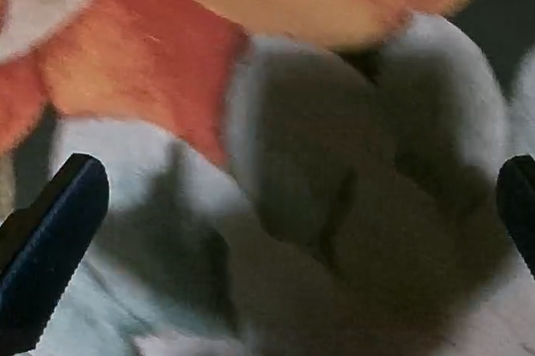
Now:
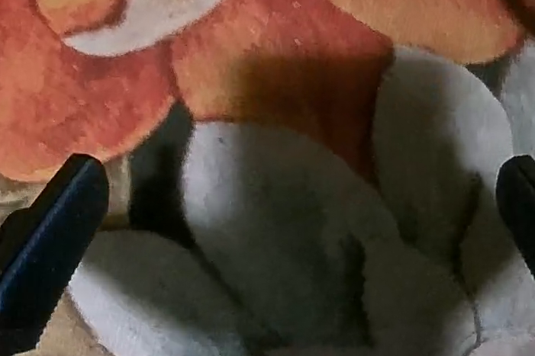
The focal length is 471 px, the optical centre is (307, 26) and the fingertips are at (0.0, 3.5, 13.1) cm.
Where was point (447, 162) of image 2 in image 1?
[309, 153]
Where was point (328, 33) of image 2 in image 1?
[183, 26]
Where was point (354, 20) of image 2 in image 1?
[209, 13]
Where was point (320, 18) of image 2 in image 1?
[175, 13]
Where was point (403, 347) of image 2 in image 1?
[278, 343]
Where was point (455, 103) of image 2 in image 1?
[319, 90]
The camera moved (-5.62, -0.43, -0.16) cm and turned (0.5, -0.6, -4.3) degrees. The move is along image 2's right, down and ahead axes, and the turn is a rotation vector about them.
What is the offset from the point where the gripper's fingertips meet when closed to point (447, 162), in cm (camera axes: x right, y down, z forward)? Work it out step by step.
In image 1: (309, 153)
Lens distortion: large, but it mostly cancels out here
Corrected for the turn = (309, 153) rotated by (-0.5, 0.6, 4.3) degrees = (304, 157)
Disparity in x = 304 - 447 = -143 px
Pixels from centre = 304 - 307 = -3 px
Depth = (focal length * move right - pixels from centre * move ahead) / disparity = (471 * (-5.62) - (-3) * (-0.16)) / (-143) = (-2647.02 - 0.48) / (-143) = -2647.5 / (-143) = 18.5 cm
Right of the camera: about 5.9 cm
Down from the camera: about 5.7 cm
From the fingertips = (right, down, depth) - fingertips = (5.9, 5.7, 18.5) - (0.0, 3.5, 13.1) = (5.9, 2.2, 5.4) cm
Would the fingertips close on that exact spot? no
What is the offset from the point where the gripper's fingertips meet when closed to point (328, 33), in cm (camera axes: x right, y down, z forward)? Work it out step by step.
In image 1: (183, 26)
Lens distortion: small
Corrected for the turn = (183, 26) rotated by (-0.5, 0.6, 4.3) degrees = (188, 21)
Disparity in x = 188 - 328 = -140 px
Pixels from centre = 188 - 307 = -119 px
Depth = (focal length * move right - pixels from centre * move ahead) / disparity = (471 * (-5.62) - (-119) * (-0.16)) / (-140) = (-2647.02 - 19.04) / (-140) = -2666.06 / (-140) = 19.0 cm
Right of the camera = (x - centre x) * depth / focal length = (328 - 307) * 19.0 / 471 = 0.8 cm
Down from the camera = (y - centre y) * depth / focal length = (33 - 26) * 19.0 / 471 = 0.3 cm
From the fingertips = (right, down, depth) - fingertips = (0.8, 0.3, 19.0) - (0.0, 3.5, 13.1) = (0.8, -3.2, 5.9) cm
Would the fingertips close on that exact spot? no
